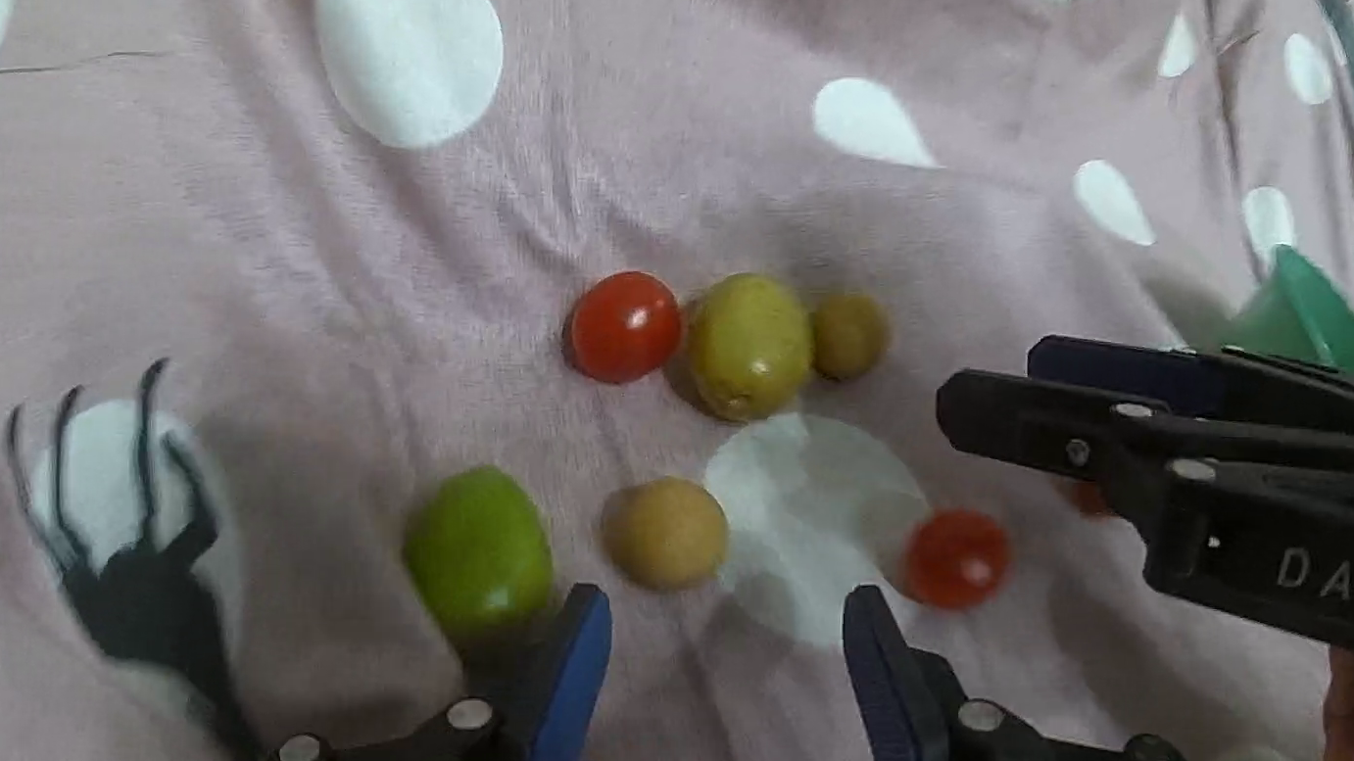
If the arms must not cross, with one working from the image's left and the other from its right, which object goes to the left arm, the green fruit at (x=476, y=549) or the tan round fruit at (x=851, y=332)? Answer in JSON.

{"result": "the green fruit"}

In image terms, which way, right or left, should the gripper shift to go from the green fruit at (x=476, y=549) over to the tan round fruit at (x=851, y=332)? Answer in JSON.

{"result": "right"}

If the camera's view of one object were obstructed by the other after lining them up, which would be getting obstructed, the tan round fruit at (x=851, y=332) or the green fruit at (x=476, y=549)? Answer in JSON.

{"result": "the tan round fruit"}

